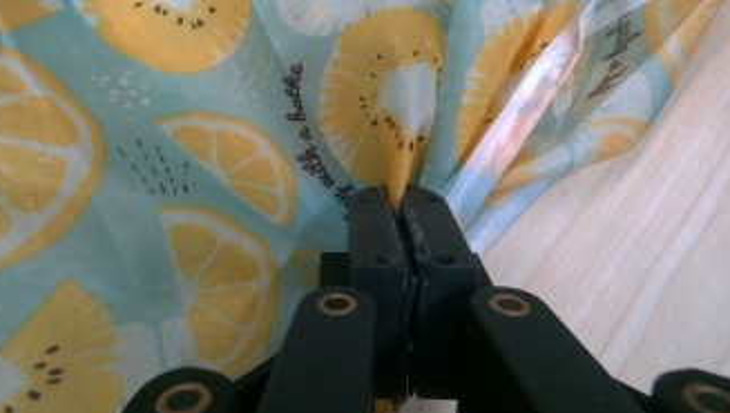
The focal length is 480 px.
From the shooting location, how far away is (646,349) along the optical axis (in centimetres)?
11.0

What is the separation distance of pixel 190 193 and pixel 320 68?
40mm

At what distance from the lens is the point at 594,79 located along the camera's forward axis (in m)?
0.122

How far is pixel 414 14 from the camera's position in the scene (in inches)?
4.72

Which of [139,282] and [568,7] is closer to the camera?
[139,282]

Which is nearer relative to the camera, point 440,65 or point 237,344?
point 237,344

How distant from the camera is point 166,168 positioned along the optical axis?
0.106 metres

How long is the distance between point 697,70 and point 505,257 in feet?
0.230

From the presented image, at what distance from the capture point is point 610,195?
11.9 cm

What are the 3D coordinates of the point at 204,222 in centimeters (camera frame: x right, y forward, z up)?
(-3.4, 10.2, -0.3)

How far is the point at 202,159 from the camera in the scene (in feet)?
0.349

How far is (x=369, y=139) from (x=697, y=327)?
0.086 meters

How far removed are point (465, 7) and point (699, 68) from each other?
0.199ft

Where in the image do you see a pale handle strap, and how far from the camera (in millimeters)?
[534, 97], 114 millimeters

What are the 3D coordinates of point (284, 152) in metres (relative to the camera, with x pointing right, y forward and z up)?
(-0.018, 0.106, 0.012)

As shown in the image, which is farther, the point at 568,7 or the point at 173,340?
the point at 568,7

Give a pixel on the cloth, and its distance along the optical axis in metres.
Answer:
[402,141], 0.101 metres

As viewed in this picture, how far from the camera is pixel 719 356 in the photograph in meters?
0.112

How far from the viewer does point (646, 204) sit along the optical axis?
0.118 metres
